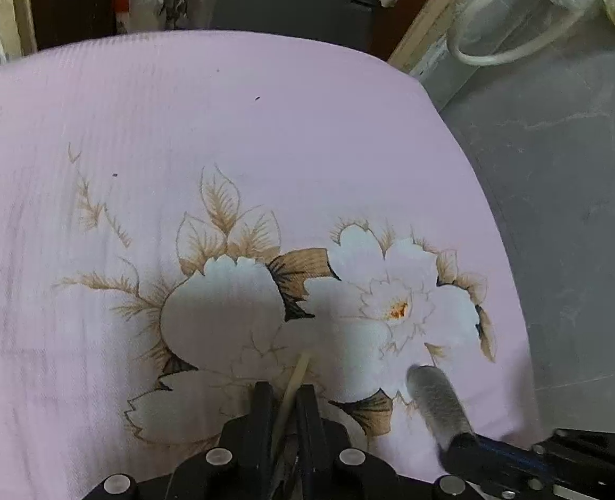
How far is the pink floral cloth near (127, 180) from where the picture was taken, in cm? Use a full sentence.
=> Measured from the camera, the pink floral cloth near (127, 180) is 13.4 cm away.
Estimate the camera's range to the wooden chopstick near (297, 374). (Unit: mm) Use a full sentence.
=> The z-distance from the camera to the wooden chopstick near (297, 374) is 123 mm.
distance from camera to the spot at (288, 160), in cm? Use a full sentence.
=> Seen from the camera, the spot at (288, 160) lies at a depth of 16.8 cm.
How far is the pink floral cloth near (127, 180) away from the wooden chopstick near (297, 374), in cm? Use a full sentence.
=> The vector from the pink floral cloth near (127, 180) to the wooden chopstick near (297, 374) has a length of 11.5 cm.
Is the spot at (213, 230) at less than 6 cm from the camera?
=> No.
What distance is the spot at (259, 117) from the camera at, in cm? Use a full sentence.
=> The camera sees the spot at (259, 117) at a depth of 17.4 cm.
